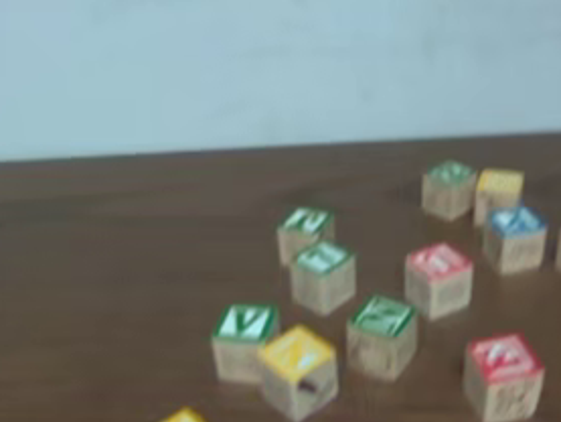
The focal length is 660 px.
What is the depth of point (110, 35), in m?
0.568
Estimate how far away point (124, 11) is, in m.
0.556
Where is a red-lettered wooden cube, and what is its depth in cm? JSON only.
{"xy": [503, 368], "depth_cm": 32.1}
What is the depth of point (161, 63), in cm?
58.1
